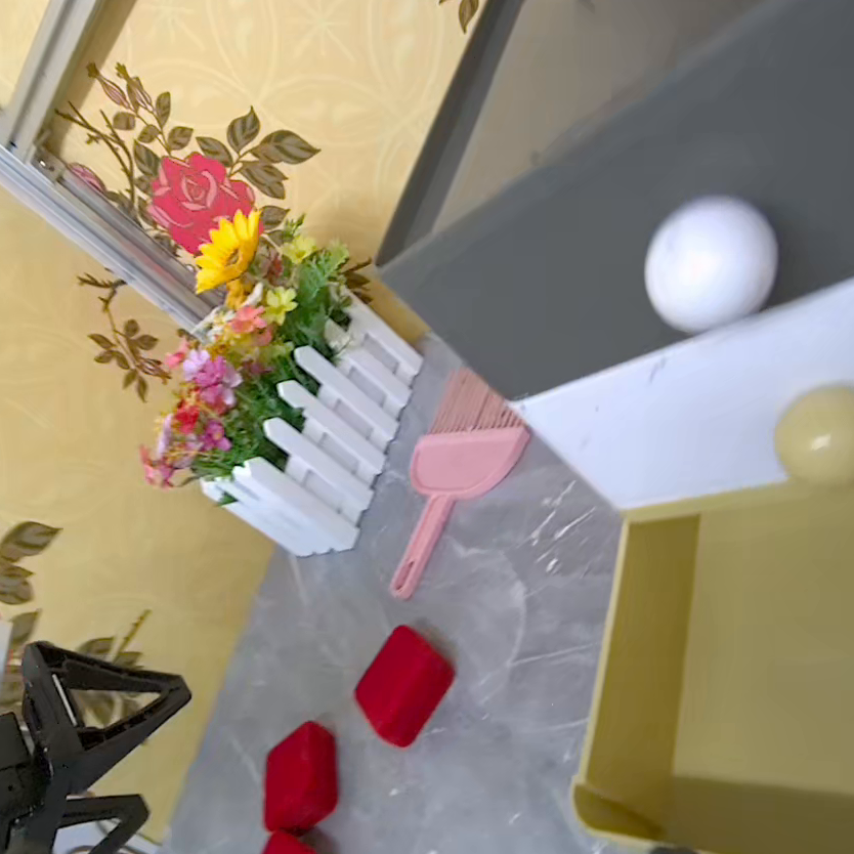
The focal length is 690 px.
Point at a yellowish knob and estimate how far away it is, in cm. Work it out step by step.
Location: (839, 431)
Opposite edges: (834, 386), (834, 485)
Size in pixels = 485 - 386 = 99 px
Actual size ≈ 2.6 cm
Distance from the camera = focal length · actual size / size in pixels = 690 · 2.6 / 99 = 18.1 cm
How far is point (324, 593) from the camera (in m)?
0.575
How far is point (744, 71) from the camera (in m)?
0.142
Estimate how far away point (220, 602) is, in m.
0.763
